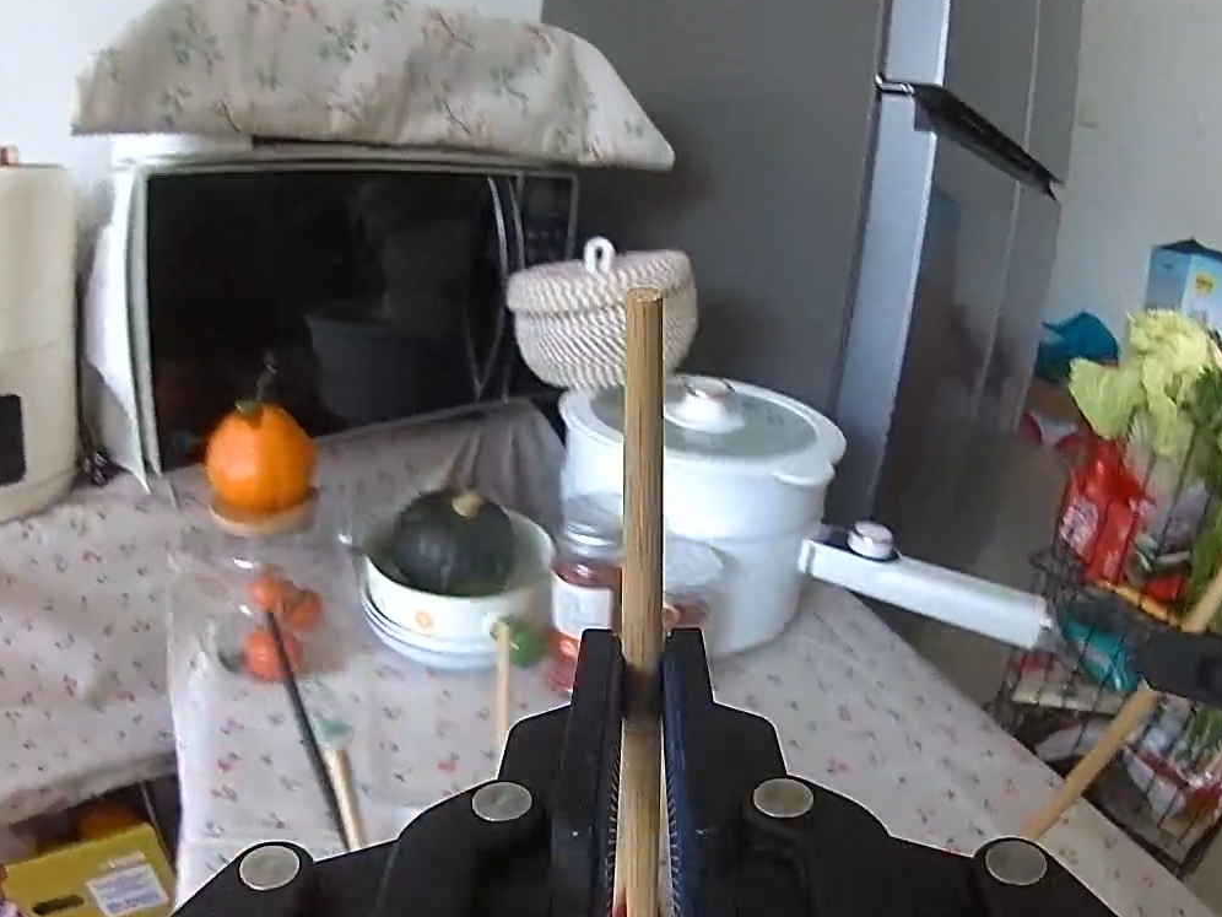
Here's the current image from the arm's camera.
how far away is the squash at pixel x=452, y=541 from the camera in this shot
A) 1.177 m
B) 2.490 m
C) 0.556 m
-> C) 0.556 m
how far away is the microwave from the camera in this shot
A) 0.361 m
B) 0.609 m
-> B) 0.609 m
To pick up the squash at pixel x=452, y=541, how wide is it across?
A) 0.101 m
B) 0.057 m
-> A) 0.101 m
